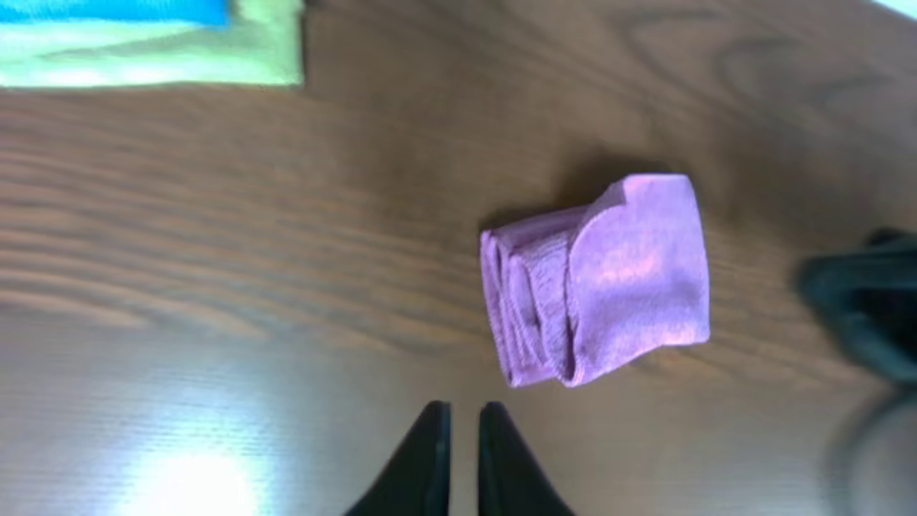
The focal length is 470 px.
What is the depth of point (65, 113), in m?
0.240
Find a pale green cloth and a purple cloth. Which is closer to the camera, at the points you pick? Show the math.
Pale green cloth: at (83, 55), depth: about 21.4 cm
Purple cloth: at (596, 277), depth: about 28.5 cm
Depths: 21.4 < 28.5
Answer: pale green cloth
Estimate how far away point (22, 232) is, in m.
0.233
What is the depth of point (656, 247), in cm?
29.8
